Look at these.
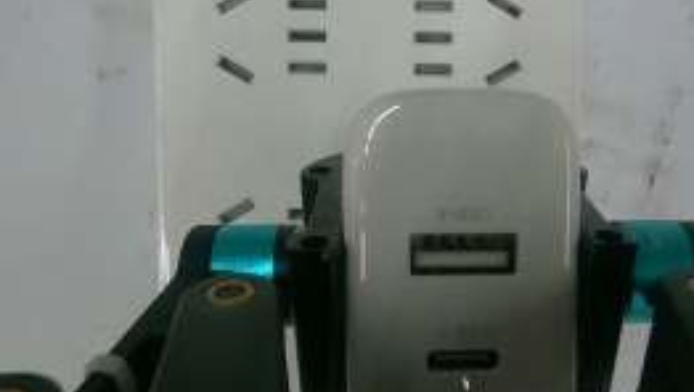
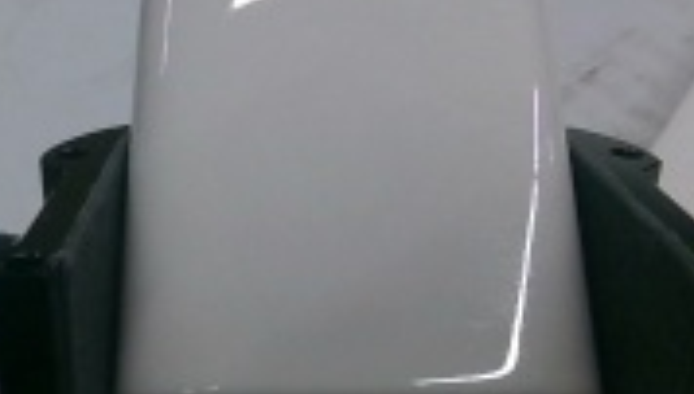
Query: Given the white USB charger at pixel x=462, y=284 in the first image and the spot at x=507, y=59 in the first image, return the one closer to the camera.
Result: The white USB charger at pixel x=462, y=284 in the first image.
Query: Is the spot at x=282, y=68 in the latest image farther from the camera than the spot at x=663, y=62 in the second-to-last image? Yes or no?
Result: No.
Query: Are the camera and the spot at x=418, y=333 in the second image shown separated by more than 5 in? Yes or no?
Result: No.
